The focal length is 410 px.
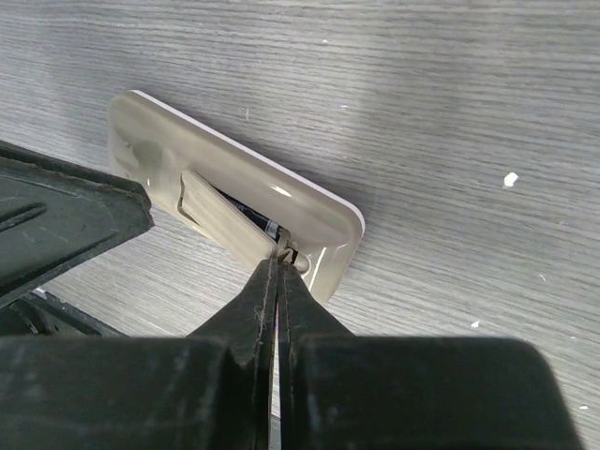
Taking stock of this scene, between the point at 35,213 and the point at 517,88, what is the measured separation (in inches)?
6.39

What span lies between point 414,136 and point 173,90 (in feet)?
0.359

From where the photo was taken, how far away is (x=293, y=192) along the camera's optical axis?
151mm

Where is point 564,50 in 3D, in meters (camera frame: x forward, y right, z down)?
(0.113, 0.072, -0.048)

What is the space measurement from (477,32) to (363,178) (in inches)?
2.40

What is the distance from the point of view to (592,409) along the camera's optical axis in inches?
6.17

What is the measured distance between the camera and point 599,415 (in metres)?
0.156

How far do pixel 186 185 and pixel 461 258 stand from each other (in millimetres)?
114

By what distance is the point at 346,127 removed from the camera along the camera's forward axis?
0.498 feet

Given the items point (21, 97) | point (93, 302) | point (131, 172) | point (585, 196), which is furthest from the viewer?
point (93, 302)

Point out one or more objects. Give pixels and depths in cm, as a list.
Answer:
- battery (259,221): 16.2 cm

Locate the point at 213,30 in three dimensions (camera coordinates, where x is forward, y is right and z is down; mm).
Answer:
(160, -35, -77)

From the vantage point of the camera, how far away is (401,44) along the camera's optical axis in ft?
0.429

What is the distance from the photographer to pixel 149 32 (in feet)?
0.572

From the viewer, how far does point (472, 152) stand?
136 mm

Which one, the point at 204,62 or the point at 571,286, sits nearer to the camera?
the point at 571,286

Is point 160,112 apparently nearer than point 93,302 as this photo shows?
Yes

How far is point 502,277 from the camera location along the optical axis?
150 millimetres
